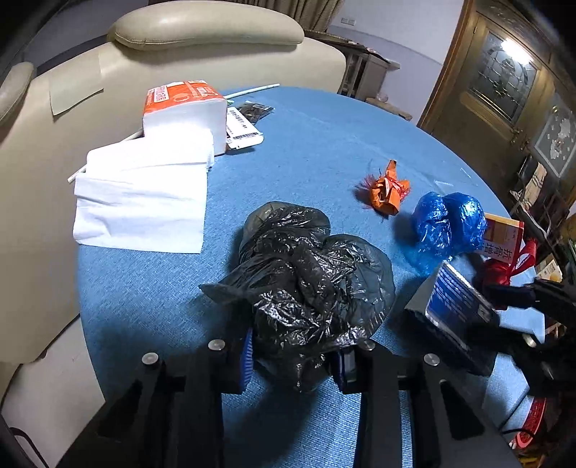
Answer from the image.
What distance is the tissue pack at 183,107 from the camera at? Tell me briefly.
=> Close to 17.2 centimeters.
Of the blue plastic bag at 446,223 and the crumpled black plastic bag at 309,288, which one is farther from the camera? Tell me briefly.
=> Looks like the blue plastic bag.
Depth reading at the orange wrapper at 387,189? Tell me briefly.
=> 21.9 centimeters.
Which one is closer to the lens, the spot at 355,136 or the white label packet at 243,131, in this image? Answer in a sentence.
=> The white label packet at 243,131 is closer.
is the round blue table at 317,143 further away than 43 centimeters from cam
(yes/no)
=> no
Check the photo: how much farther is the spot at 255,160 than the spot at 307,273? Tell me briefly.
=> Looks like 14.1 centimeters.
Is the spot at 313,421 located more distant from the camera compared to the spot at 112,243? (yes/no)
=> no
